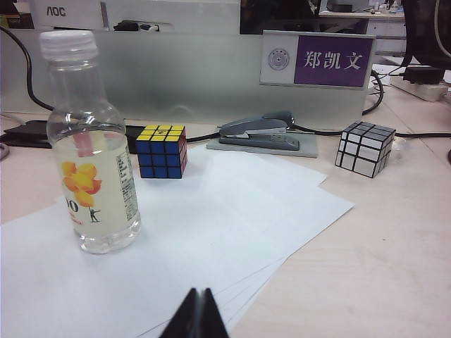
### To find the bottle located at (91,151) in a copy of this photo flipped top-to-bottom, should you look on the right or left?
left

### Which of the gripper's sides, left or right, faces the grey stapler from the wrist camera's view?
right

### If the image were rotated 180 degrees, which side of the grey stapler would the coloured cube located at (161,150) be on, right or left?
right

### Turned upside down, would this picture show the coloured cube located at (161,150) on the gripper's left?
no

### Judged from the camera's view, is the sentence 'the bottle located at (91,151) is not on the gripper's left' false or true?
false

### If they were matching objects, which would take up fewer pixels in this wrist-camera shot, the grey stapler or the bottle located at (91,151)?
the grey stapler

